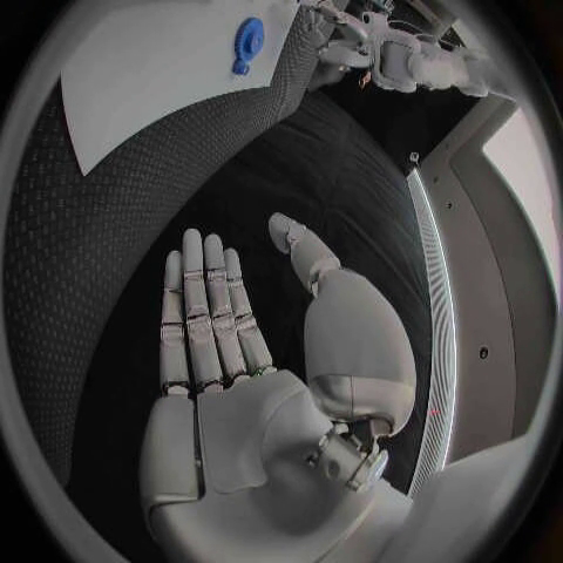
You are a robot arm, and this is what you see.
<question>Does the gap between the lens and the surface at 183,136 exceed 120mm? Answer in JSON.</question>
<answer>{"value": true}</answer>
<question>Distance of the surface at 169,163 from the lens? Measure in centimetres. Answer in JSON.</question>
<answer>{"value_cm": 16.8}</answer>
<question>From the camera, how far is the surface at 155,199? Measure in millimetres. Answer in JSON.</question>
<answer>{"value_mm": 178}</answer>
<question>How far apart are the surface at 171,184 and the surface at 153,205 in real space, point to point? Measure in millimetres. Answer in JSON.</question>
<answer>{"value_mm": 40}</answer>
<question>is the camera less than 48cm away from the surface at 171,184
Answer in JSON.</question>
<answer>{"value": true}</answer>
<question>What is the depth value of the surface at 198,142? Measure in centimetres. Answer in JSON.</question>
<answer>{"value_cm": 19.9}</answer>
